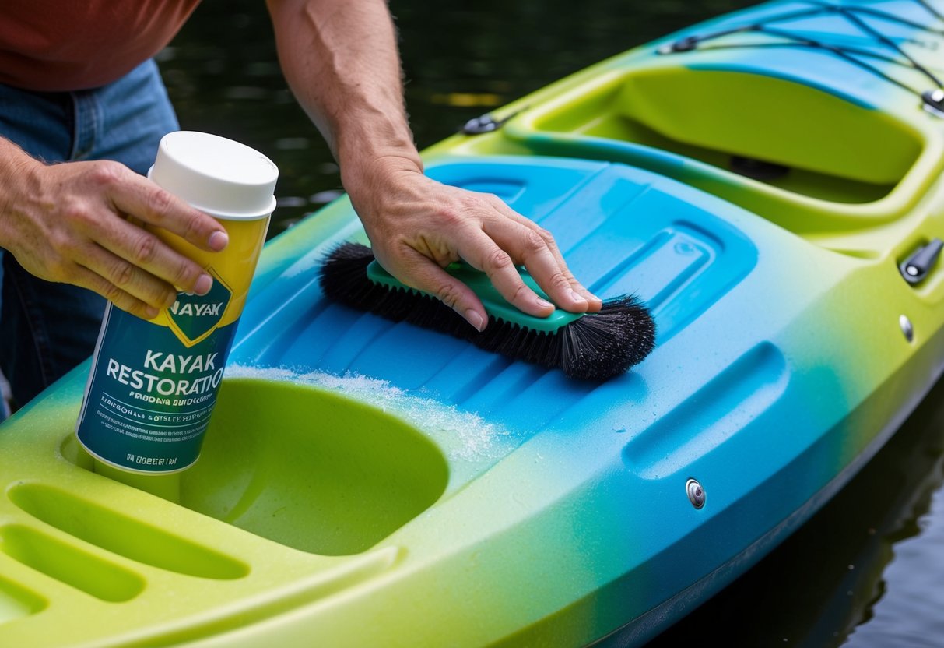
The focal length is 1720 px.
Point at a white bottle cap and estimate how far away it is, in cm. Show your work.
Position in the image: (215, 174)
Opposite edges: (158, 154), (275, 196)
Span in pixels = sqrt((275 - 158)^2 + (196 - 154)^2) = 124 px
Real span: about 7.9 cm
Distance from the camera = focal length * real span / span in pixels = 1720 * 7.9 / 124 = 109.6 cm
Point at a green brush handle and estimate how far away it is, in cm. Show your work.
Position in the image: (488, 297)
Opposite edges: (369, 265), (583, 315)
Span in pixels = sqrt((583 - 369)^2 + (315 - 265)^2) = 220 px
Real span: about 16.7 cm
Distance from the camera = focal length * real span / span in pixels = 1720 * 16.7 / 220 = 130.6 cm
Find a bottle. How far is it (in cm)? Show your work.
Position in the image: (183, 336)
Opposite edges: (124, 480), (237, 142)
Span in pixels = sqrt((237 - 124)^2 + (480 - 142)^2) = 356 px
Real span: about 23.6 cm
Distance from the camera = focal length * real span / span in pixels = 1720 * 23.6 / 356 = 114.0 cm
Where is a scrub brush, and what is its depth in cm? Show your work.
Position in the image: (507, 322)
Opposite edges: (320, 276), (648, 350)
Span in pixels = sqrt((648 - 320)^2 + (350 - 276)^2) = 336 px
Real span: about 25.8 cm
Distance from the camera = focal length * real span / span in pixels = 1720 * 25.8 / 336 = 132.1 cm
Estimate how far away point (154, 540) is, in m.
1.15
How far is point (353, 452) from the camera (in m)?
1.32
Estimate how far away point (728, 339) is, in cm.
138.1
